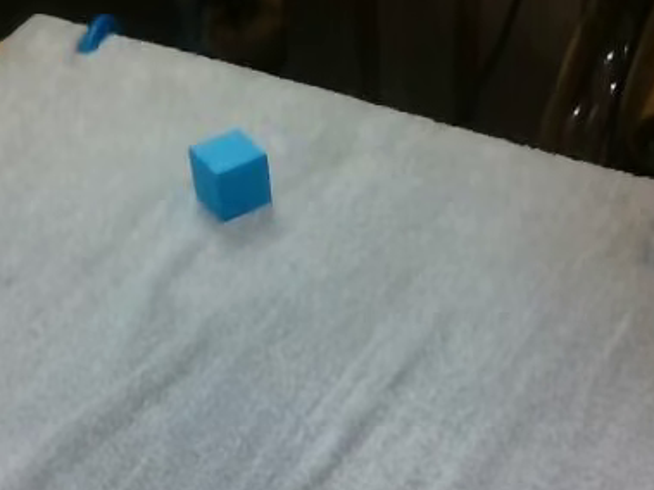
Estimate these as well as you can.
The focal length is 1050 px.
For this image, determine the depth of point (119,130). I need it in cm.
66.2 cm
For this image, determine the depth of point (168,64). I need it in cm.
72.7 cm
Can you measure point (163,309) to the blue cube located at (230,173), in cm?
9.0 cm
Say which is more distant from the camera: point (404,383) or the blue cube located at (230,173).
the blue cube located at (230,173)
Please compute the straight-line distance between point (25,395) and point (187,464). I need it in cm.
8.9 cm
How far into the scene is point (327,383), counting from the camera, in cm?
48.6 cm
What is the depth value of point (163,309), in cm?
52.9 cm
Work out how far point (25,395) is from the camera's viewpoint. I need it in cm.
48.4 cm
